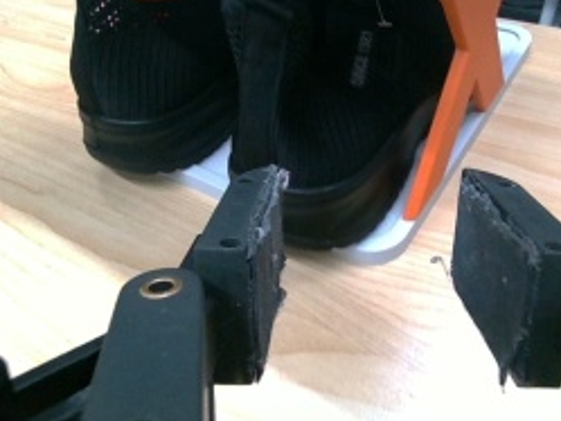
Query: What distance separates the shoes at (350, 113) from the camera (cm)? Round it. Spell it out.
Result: twenty-four centimetres
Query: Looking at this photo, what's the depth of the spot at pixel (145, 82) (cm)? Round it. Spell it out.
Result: twenty-eight centimetres
